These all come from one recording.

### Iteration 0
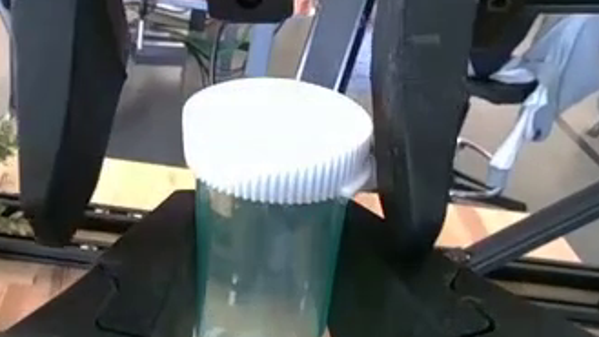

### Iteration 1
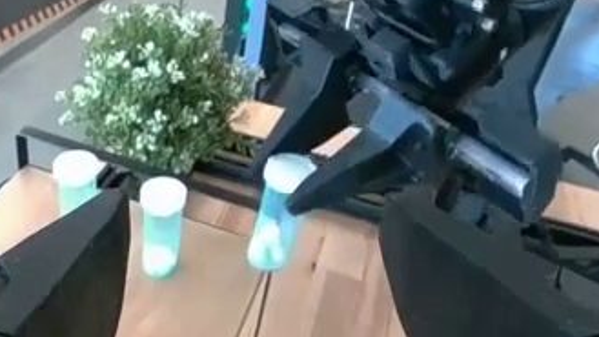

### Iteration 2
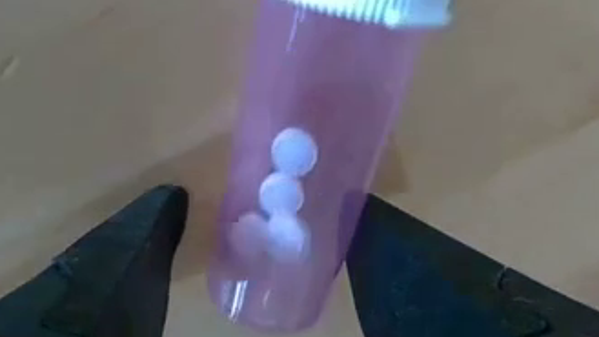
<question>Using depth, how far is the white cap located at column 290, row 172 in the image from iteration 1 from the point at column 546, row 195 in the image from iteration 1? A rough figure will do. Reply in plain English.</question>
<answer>I get 13 cm.</answer>
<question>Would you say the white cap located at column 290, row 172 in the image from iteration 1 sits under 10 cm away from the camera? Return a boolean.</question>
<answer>False</answer>
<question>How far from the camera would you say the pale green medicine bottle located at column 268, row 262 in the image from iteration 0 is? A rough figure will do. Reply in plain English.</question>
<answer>The camera is 9 cm from the pale green medicine bottle located at column 268, row 262 in the image from iteration 0.</answer>
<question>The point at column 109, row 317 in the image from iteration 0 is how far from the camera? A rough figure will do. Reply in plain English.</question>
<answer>Maybe 6 cm.</answer>
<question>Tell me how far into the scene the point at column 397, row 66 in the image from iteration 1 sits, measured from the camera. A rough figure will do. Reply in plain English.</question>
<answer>Maybe 28 cm.</answer>
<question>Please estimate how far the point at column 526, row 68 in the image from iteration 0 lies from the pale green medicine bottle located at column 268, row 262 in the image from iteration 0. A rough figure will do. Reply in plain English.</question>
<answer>I'd say 150 cm.</answer>
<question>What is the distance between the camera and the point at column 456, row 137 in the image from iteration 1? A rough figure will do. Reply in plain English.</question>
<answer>Roughly 32 cm from the viewpoint.</answer>
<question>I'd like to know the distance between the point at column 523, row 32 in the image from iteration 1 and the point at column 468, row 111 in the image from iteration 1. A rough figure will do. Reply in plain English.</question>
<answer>Best guess: 5 cm.</answer>
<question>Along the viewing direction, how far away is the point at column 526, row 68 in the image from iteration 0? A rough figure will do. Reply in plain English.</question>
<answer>That's 147 cm.</answer>
